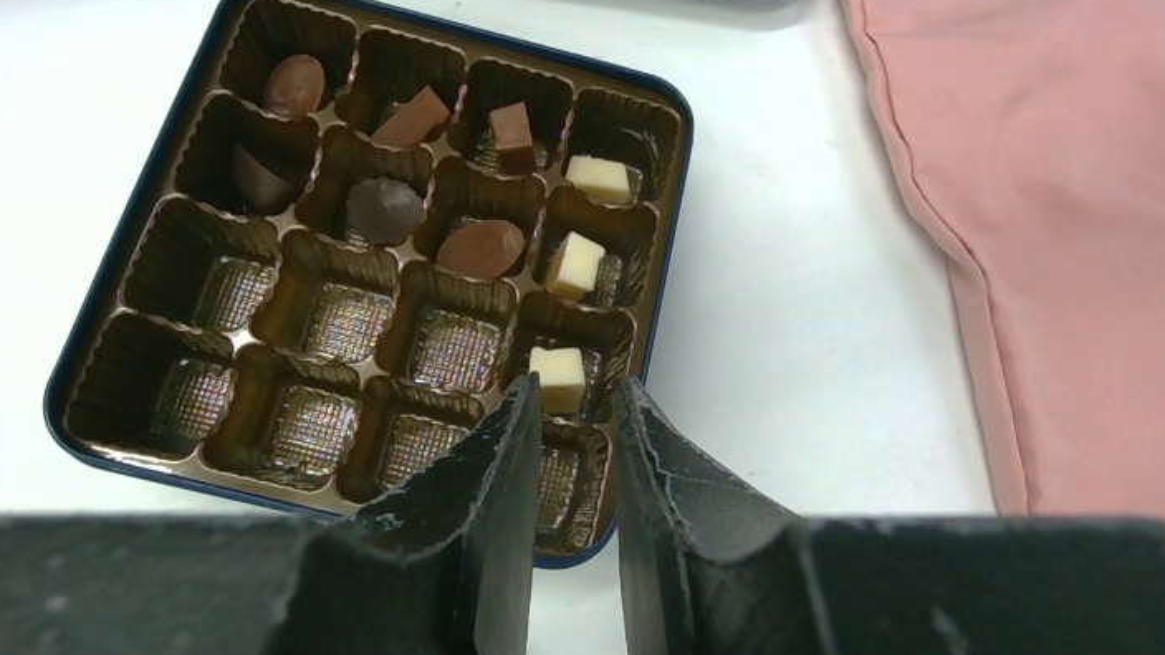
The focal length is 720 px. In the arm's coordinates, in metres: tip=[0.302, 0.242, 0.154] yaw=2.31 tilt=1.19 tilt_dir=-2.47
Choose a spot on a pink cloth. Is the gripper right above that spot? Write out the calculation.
Pink cloth: at (1079, 78)
Where the gripper would land: (521, 456)
Gap right in the image ≈ 0.257 m
Gap up in the image ≈ 0.175 m
Image right, in the arm's axes = (cos(yaw), sin(yaw)) = (cos(2.31), sin(2.31)) = (-0.674, 0.739)
Image up, in the arm's axes = (-sin(yaw), cos(yaw)) = (-0.739, -0.674)
Move = gap right × image right + gap up × image up = 0.257 × (-0.674, 0.739) + 0.175 × (-0.739, -0.674) = (-0.303, 0.072) m
Target = tip + move = (0.302, 0.242) + (-0.303, 0.072) = (-0.001, 0.314) m
Distance to move = √((-0.303)² + 0.072²) = 0.311 m
Lined up (within 0.02 m)? 0.311 ≥ 0.02, so no
